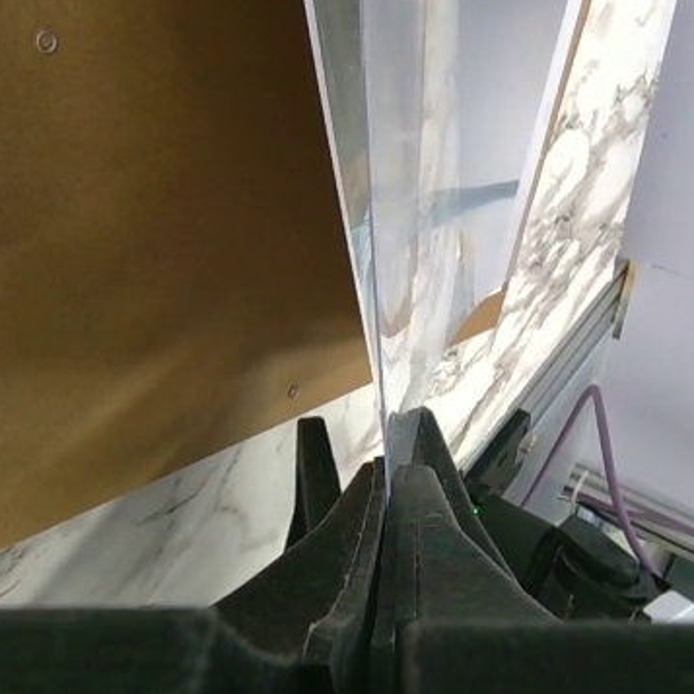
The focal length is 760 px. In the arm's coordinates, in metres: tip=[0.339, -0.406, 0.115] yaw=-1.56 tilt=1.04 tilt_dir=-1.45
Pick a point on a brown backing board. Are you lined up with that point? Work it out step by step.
Brown backing board: at (168, 313)
Going straight down, the gripper lands at: (83, 333)
Offset right in the picture ≈ 0.024 m
Offset up in the picture ≈ -0.011 m, after correcting for the viewing angle (in raw pixels, the point is above the landing spot)
Picture right, in the arm's axes = (cos(yaw), sin(yaw)) = (cos(-1.56), sin(-1.56)) = (0.011, -1.000)
Picture up, in the arm's axes = (-sin(yaw), cos(yaw)) = (1.000, 0.011)
Move = offset right * picture right + offset up * picture up = 0.024 * (0.011, -1.000) + (-0.011) * (1.000, 0.011) = (-0.011, -0.024) m
Target = tip + move = (0.339, -0.406) + (-0.011, -0.024) = (0.328, -0.430) m
Length of the move = sqrt((-0.011)^2 + (-0.024)^2) = 0.026 m
Lined up (within 0.02 m)? 0.026 >= 0.02, so no
